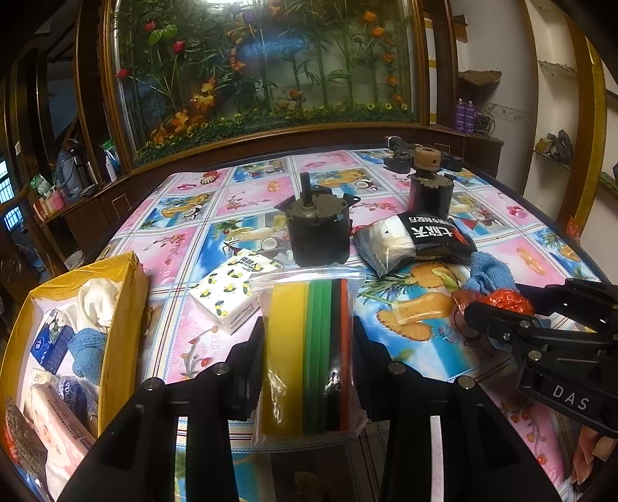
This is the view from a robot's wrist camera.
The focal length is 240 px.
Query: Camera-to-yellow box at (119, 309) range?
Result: 6 inches.
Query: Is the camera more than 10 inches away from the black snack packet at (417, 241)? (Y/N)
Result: N.
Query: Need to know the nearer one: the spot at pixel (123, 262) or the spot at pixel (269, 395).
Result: The spot at pixel (269, 395).
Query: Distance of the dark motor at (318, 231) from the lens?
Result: 8 inches.
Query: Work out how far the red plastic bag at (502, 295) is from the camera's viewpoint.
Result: 4 inches.
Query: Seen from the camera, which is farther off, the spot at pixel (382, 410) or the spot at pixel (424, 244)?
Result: The spot at pixel (424, 244).
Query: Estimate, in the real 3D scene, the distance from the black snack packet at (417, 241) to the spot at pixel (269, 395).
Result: 7 inches.
